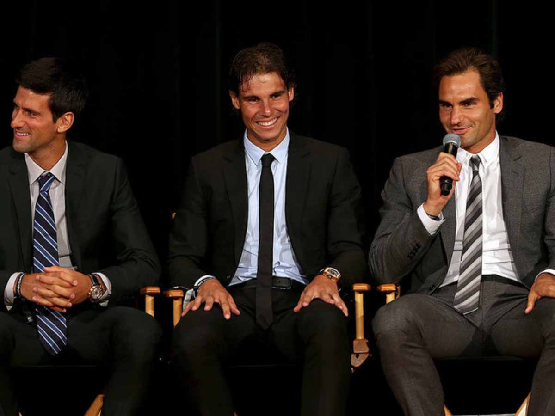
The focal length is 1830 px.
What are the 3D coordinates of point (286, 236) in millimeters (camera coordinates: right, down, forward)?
(34, 115, 7285)

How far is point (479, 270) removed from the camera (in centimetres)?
687

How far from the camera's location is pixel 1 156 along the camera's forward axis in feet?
23.6

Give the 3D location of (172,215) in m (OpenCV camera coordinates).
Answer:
(-0.47, 0.03, 8.16)

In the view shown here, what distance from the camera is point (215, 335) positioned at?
6430 mm

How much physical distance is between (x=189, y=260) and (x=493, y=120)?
4.34 ft

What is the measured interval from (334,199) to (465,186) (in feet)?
1.82

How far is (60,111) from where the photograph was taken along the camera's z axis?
7.20 m

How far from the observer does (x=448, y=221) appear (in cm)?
696

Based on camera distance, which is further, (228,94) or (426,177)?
(228,94)

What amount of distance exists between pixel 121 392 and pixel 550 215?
1.80 m

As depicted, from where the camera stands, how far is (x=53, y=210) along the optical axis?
7059 mm

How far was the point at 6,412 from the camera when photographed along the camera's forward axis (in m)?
6.12

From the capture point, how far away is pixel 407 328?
6273 mm

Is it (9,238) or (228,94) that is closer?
(9,238)

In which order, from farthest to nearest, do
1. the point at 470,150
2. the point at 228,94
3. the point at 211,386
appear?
1. the point at 228,94
2. the point at 470,150
3. the point at 211,386

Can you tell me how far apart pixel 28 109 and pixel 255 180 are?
3.18ft

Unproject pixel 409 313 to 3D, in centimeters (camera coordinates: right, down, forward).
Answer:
(46, 37, 641)

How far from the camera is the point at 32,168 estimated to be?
7125 mm

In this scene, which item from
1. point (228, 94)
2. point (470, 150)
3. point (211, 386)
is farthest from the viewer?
point (228, 94)

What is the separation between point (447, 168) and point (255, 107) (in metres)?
1.26

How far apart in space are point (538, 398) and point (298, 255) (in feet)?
4.99
